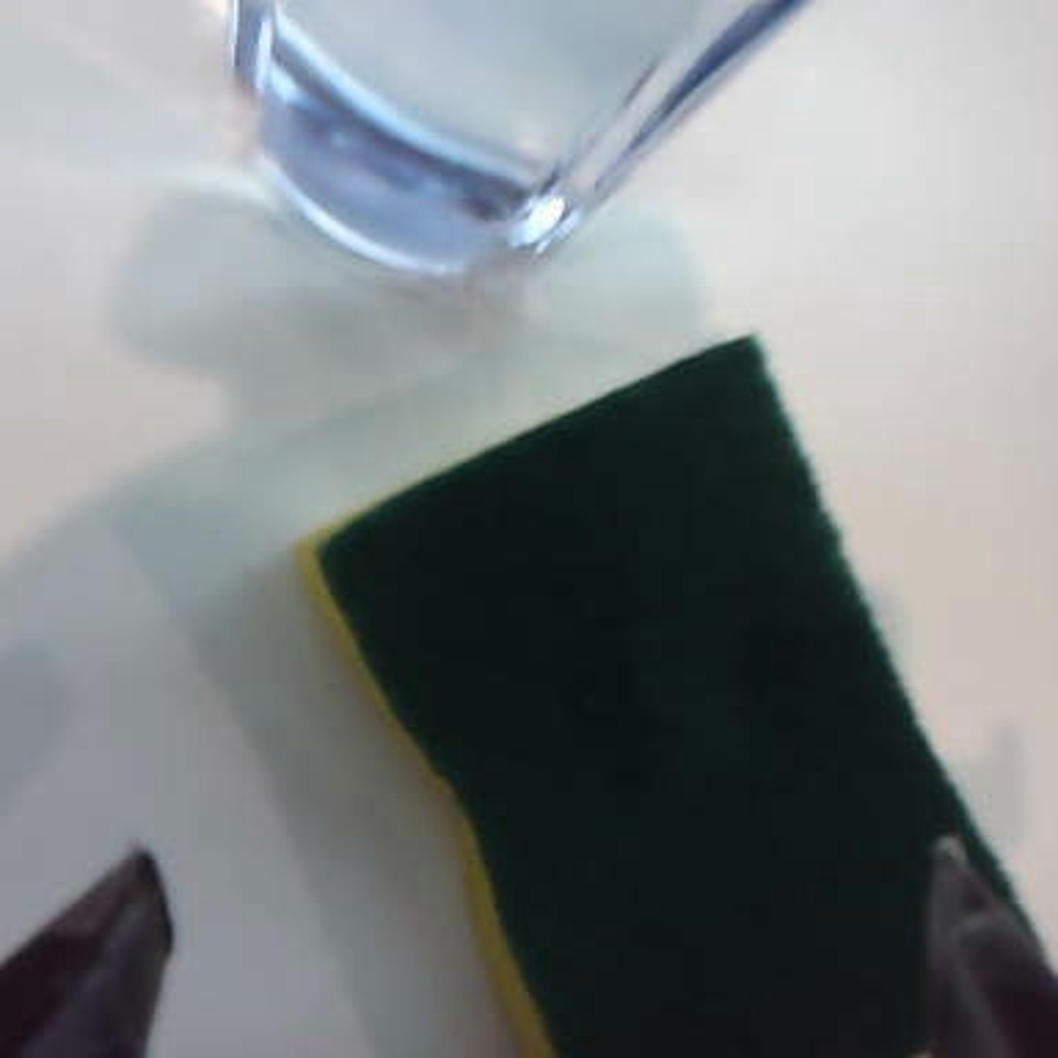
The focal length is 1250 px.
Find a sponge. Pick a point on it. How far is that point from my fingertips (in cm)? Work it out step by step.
Where the fingertips would meet: pixel (540, 901), depth ≈ 9.5 cm
Sponge: pixel (654, 712), depth ≈ 16.9 cm
Forward = object depth - fingertip depth = 16.9 - 9.5 = 7.4 cm
Right of the fingertips ≈ 0.8 cm
Down from the fingertips ≈ 0.4 cm
Total distance = sqrt(forward^2 + right^2 + down^2) = sqrt(7.4^2 + 0.8^2 + 0.4^2) = 7.5 cm
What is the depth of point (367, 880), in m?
0.178
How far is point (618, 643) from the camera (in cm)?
16.8
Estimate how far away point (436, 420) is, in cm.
19.1
